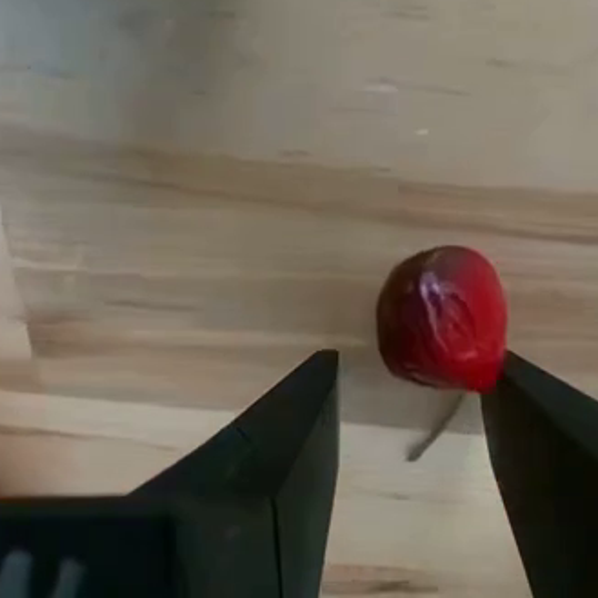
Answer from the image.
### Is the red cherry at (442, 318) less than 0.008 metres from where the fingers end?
no

